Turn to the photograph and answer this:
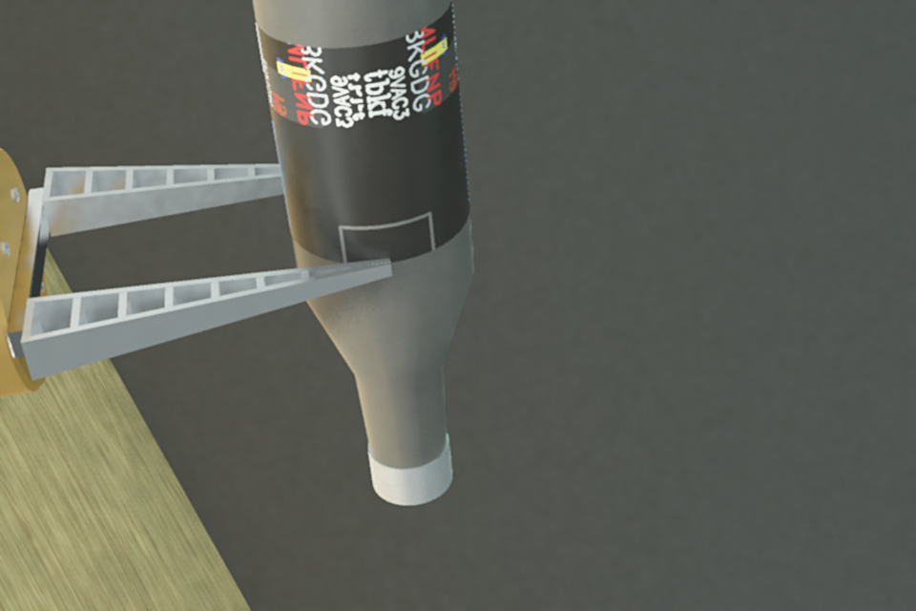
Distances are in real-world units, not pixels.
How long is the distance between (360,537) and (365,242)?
1.112 m

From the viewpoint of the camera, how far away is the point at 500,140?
1641mm

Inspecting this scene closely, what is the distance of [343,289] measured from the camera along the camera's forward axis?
0.491 m

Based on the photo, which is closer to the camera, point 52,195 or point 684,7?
point 52,195

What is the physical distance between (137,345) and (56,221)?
0.083m

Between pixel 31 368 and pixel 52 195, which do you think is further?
pixel 52 195

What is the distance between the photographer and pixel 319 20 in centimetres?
43.6

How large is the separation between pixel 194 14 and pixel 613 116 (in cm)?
47.6

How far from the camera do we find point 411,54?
1.468ft

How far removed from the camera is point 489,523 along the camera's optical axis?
1.555 meters

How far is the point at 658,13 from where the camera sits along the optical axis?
65.49 inches

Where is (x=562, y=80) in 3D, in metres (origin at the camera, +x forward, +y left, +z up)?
(1.652, -0.113, 0.243)

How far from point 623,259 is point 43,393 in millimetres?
658

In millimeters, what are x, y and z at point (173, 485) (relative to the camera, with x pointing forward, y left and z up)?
(1533, 286, -181)

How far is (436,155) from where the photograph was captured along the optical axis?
18.54 inches

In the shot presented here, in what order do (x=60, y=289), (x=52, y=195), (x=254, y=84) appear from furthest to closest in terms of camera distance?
(x=254, y=84), (x=60, y=289), (x=52, y=195)

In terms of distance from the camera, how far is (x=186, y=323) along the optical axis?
0.466 m
